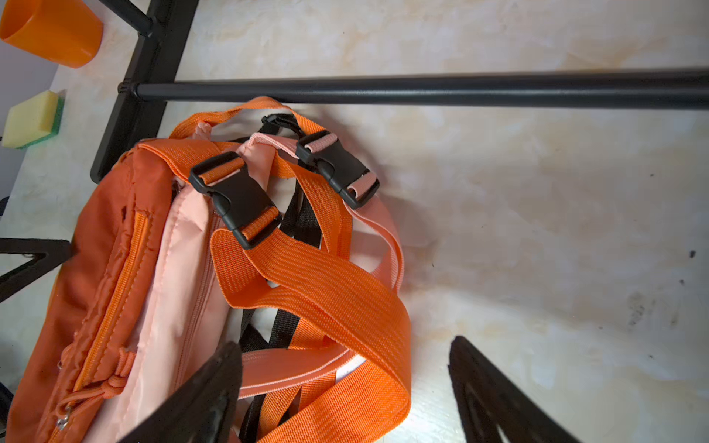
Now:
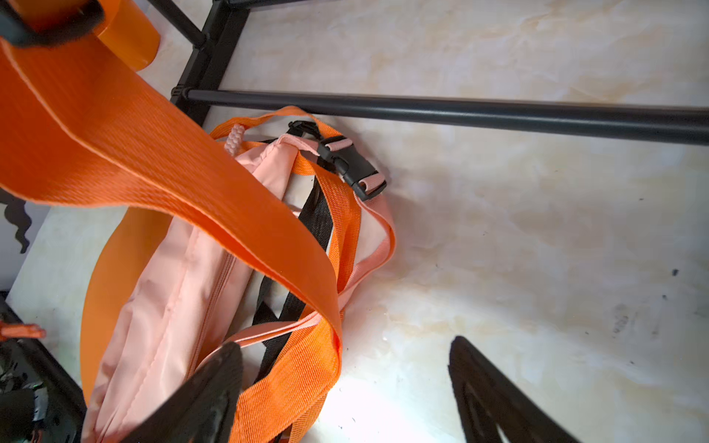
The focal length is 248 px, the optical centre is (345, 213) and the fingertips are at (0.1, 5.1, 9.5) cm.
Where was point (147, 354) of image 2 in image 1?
[120, 406]
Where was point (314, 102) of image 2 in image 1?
[284, 89]
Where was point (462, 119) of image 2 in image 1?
[451, 98]
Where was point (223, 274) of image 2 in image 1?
[199, 302]
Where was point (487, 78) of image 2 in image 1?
[475, 48]
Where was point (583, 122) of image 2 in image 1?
[588, 91]
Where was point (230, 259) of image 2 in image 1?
[205, 284]
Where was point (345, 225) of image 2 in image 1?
[335, 232]
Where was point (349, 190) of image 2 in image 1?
[337, 195]
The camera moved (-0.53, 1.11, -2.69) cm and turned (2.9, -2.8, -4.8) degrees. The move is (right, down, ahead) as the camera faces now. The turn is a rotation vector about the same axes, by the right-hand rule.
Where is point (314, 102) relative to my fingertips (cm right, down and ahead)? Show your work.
In image 1: (284, 89)
Lens distortion: small
Corrected for the turn = (284, 89) rotated by (-2.9, 2.8, 4.8) degrees = (308, 101)
Parallax in x = 308 - 314 = -6 px, too small to triangulate
Depth by eye ~ 27.3 cm
Right of the camera ~ -3.4 cm
Down from the camera ~ -11.3 cm
From the fingertips = (right, down, depth) - fingertips = (-3.4, -11.3, 27.3) - (0.1, 5.1, 9.5) = (-3.5, -16.4, 17.8) cm
Between the fingers? no
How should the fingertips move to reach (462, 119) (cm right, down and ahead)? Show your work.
In image 1: (451, 98)
Lens distortion: small
Corrected for the turn = (451, 98) rotated by (-2.9, 2.8, 4.8) degrees = (472, 120)
Parallax in x = 472 - 462 = 10 px
Pixels from centre = 472 - 345 = 127 px
Depth = (focal length * move right - pixels from centre * move ahead) / parallax = (248 * (-0.53) - 127 * (-2.69)) / 10 = (-131.44 - (-341.63)) / 10 = 210.19 / 10 = 21.0 cm
Right of the camera ~ 10.0 cm
Down from the camera ~ -7.4 cm
From the fingertips = (right, down, depth) - fingertips = (10.0, -7.4, 21.0) - (0.1, 5.1, 9.5) = (9.9, -12.5, 11.5) cm
Between the fingers? no
